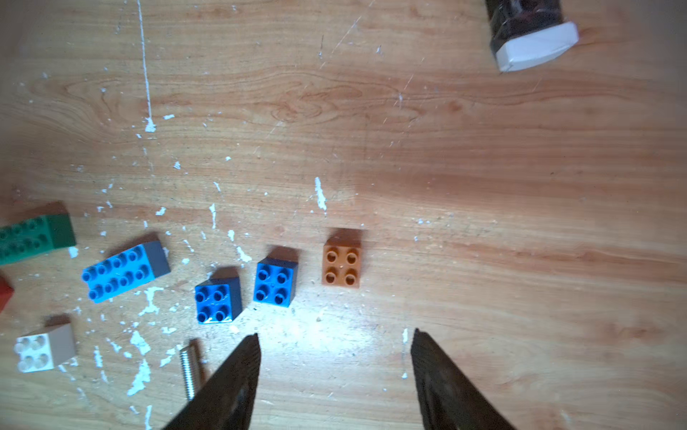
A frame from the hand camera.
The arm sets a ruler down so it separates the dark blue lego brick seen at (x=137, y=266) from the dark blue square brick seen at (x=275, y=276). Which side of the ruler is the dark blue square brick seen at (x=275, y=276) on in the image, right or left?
right
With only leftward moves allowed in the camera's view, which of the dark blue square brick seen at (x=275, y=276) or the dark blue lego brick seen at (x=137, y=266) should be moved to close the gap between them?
the dark blue square brick
